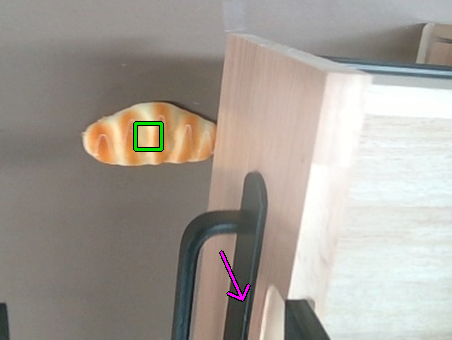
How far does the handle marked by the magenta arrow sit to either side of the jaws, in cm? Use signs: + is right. 4.2
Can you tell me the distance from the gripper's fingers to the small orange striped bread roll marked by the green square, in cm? 28.5
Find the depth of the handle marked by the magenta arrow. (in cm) 22.0
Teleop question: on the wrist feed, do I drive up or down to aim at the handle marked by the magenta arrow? down
